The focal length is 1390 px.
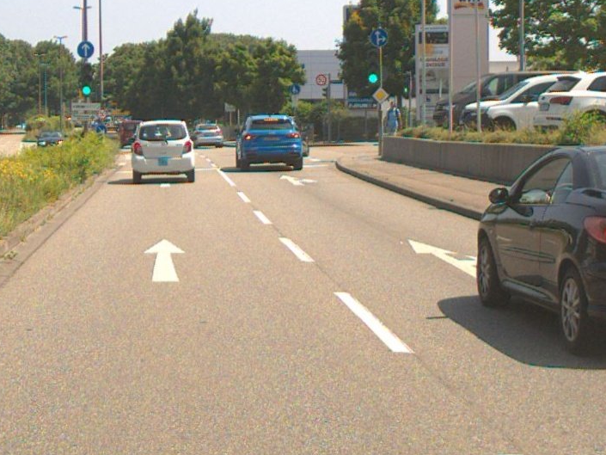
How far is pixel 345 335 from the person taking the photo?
10442 millimetres

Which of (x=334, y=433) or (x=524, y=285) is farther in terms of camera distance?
(x=524, y=285)

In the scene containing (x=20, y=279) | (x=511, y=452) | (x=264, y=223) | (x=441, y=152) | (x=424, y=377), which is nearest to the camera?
(x=511, y=452)

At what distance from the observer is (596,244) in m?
9.11

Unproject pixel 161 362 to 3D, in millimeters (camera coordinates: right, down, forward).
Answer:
(-923, 839, 9070)

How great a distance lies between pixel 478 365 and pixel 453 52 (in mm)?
39142

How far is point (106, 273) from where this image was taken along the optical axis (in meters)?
14.1

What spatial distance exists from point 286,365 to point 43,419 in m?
2.18

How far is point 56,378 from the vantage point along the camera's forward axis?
842 centimetres

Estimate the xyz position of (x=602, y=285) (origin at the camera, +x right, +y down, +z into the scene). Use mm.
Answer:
(1931, 350, 9267)

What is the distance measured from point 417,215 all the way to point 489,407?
15.4m

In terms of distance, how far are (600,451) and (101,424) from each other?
246 cm

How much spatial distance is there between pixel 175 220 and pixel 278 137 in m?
19.1

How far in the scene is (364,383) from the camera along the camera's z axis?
8424mm

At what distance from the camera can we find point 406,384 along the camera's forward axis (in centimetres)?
843

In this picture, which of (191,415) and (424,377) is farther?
(424,377)

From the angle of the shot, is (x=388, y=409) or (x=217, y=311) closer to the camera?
(x=388, y=409)

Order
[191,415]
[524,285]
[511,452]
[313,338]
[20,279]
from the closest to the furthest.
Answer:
1. [511,452]
2. [191,415]
3. [313,338]
4. [524,285]
5. [20,279]

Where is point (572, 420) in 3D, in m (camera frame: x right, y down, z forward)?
(1.41, 0.96, 7.58)

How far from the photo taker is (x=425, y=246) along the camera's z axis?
1745cm

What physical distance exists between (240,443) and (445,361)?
9.19 ft

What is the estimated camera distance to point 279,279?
546 inches

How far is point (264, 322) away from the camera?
1092 cm
